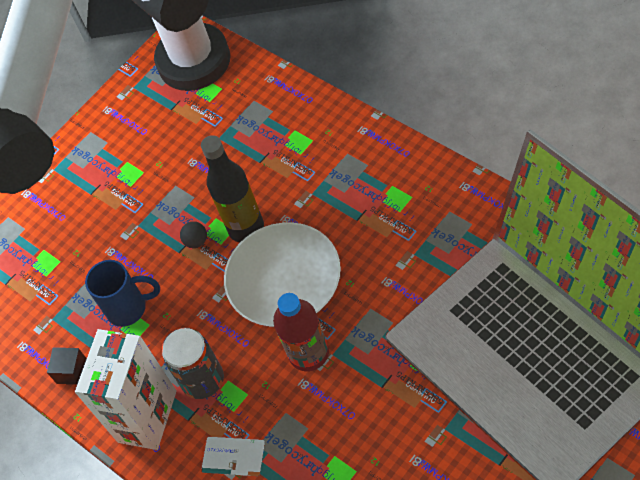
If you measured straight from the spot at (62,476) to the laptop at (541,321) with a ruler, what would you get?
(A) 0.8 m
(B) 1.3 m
(B)
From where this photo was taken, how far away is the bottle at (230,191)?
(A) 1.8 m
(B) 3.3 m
(A)
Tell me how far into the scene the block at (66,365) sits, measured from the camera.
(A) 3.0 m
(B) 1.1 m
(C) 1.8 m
(C)
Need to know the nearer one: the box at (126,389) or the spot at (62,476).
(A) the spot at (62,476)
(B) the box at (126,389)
(B)
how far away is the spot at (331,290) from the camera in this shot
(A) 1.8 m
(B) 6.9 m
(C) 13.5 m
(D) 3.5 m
(A)
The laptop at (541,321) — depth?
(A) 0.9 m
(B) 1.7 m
(B)
